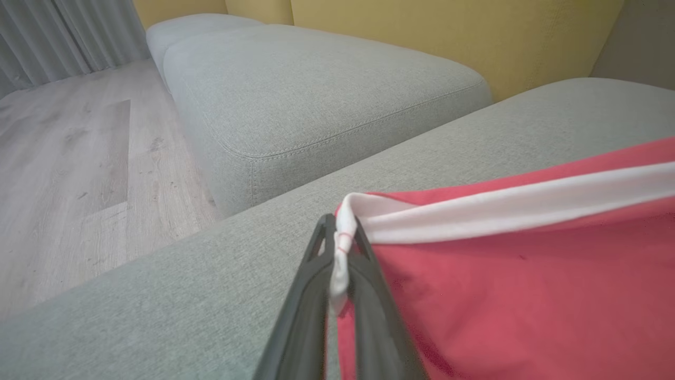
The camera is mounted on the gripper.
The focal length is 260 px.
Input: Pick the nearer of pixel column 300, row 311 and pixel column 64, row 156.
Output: Pixel column 300, row 311
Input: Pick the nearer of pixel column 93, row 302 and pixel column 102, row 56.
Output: Pixel column 93, row 302
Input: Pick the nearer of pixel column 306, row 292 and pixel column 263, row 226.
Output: Pixel column 306, row 292
